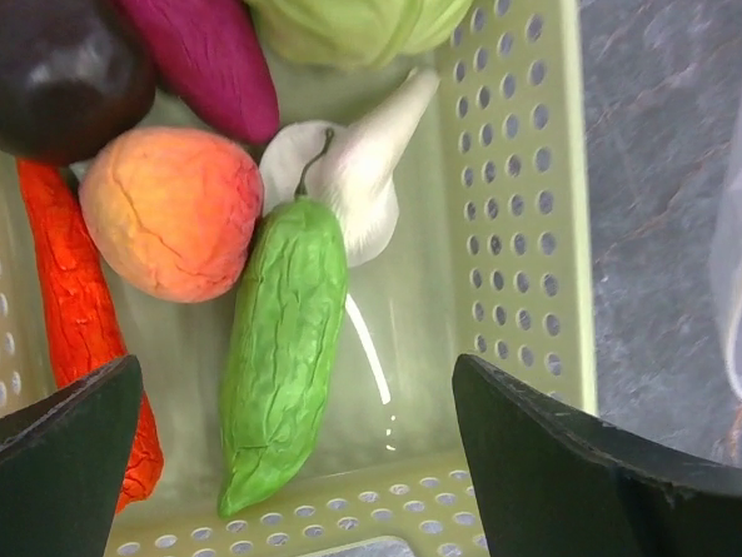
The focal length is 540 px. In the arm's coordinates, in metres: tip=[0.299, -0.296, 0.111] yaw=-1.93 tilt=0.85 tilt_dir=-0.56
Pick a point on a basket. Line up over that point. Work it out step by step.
Basket: at (473, 287)
Going straight down, the gripper lands at: (268, 345)
Error right in the image ≈ 0.097 m
Error up in the image ≈ 0.019 m
Image right, in the arm's axes = (cos(yaw), sin(yaw)) = (cos(-1.93), sin(-1.93)) = (-0.352, -0.936)
Image up, in the arm's axes = (-sin(yaw), cos(yaw)) = (0.936, -0.352)
Move = error right * image right + error up * image up = 0.097 * (-0.352, -0.936) + 0.019 * (0.936, -0.352) = (-0.016, -0.097) m
Goal = tip + move = (0.299, -0.296) + (-0.016, -0.097) = (0.283, -0.393) m
Length of the move = sqrt((-0.016)^2 + (-0.097)^2) = 0.098 m
Lined up before moving (within 0.02 m)? 0.098 >= 0.02, so no
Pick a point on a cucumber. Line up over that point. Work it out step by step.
Cucumber: at (293, 281)
Going straight down, the gripper lands at: (268, 345)
Error right in the image ≈ 0.009 m
Error up in the image ≈ 0.024 m
Image right, in the arm's axes = (cos(yaw), sin(yaw)) = (cos(-1.93), sin(-1.93)) = (-0.352, -0.936)
Image up, in the arm's axes = (-sin(yaw), cos(yaw)) = (0.936, -0.352)
Move = error right * image right + error up * image up = 0.009 * (-0.352, -0.936) + 0.024 * (0.936, -0.352) = (0.019, -0.017) m
Goal = tip + move = (0.299, -0.296) + (0.019, -0.017) = (0.318, -0.313) m
Length of the move = sqrt(0.019^2 + (-0.017)^2) = 0.025 m
Lined up before moving (within 0.02 m)? 0.025 >= 0.02, so no
